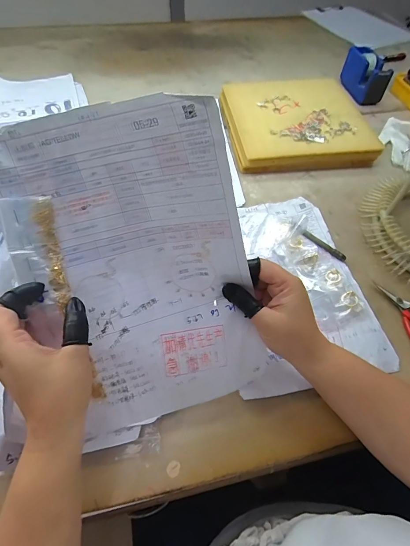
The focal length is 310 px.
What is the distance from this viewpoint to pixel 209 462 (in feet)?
1.019

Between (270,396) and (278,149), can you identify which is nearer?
(270,396)

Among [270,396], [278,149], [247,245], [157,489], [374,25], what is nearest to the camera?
[157,489]

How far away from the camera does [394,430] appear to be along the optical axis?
277 mm

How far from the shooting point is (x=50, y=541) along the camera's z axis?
0.215m

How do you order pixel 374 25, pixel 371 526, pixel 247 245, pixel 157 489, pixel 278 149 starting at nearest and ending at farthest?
pixel 371 526, pixel 157 489, pixel 247 245, pixel 278 149, pixel 374 25

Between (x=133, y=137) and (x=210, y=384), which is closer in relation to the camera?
(x=133, y=137)

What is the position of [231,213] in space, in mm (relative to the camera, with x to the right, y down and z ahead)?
(22, -50, 260)

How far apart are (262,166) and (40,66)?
0.661 meters

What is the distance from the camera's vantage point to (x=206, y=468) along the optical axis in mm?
308

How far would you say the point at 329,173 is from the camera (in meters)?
0.575

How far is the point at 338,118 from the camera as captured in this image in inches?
23.43

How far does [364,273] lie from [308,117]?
0.337 metres

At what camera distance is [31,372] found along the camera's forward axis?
0.231m

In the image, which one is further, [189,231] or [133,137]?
[189,231]

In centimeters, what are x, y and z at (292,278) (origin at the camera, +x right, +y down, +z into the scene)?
(8.3, 0.6, 29.5)

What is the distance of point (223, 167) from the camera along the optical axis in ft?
0.783

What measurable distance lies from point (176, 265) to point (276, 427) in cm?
20.5

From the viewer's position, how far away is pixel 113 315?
29.7 centimetres

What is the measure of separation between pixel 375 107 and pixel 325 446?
71.8cm

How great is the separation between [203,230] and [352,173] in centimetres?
43.4

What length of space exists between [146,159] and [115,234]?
76mm

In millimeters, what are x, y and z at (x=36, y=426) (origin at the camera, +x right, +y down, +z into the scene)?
(-125, 114, 229)
